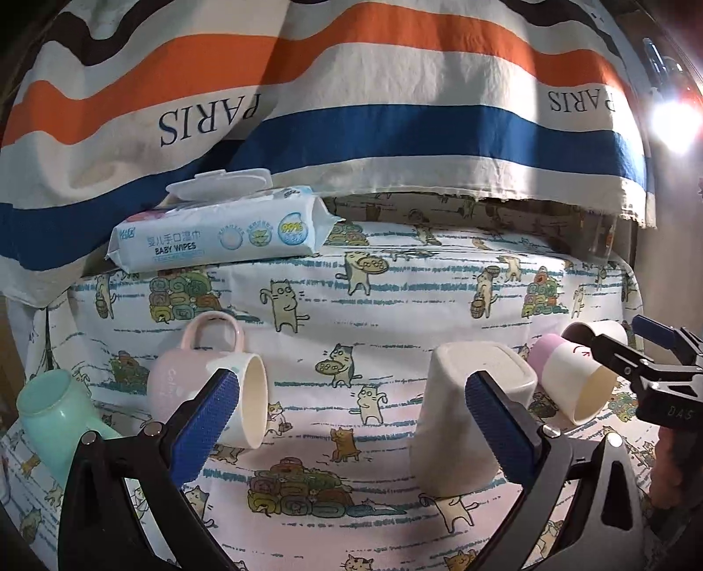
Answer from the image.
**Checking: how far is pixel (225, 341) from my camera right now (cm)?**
Roughly 23.0 centimeters.

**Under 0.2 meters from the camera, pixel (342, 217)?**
No.

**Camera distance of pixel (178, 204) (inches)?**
Roughly 9.1 inches.

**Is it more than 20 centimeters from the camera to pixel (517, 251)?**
Yes.

